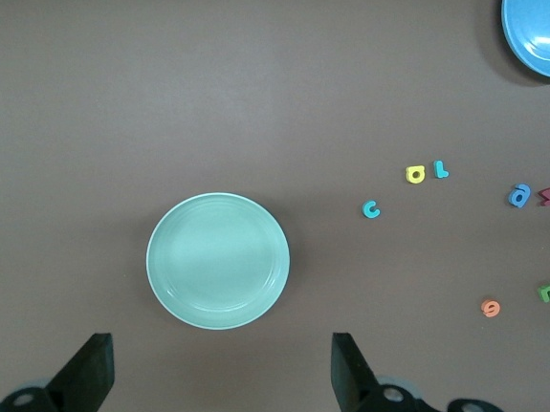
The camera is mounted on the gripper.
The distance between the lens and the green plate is fifty-three centimetres.
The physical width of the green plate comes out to twenty centimetres.
